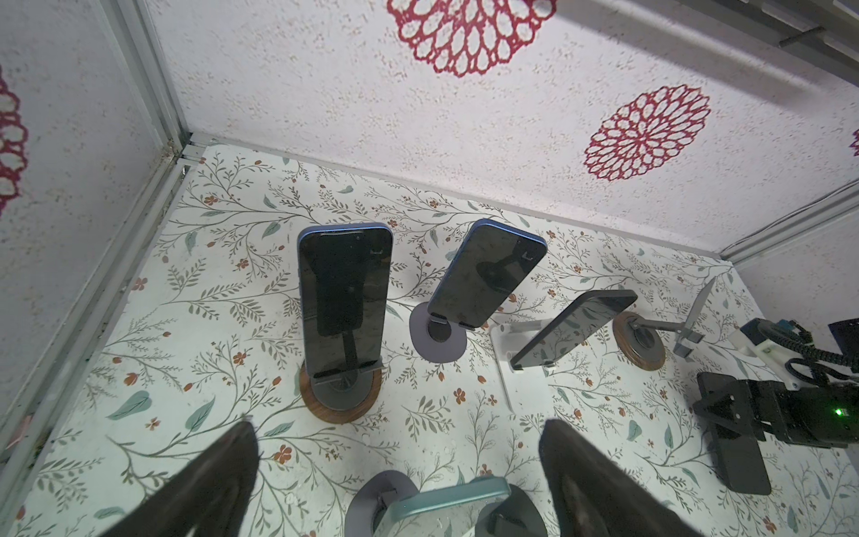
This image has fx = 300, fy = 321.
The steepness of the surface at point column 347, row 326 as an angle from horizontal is 65°.
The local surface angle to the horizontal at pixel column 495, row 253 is 83°.
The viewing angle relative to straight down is 37°.
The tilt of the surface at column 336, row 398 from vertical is 85°.
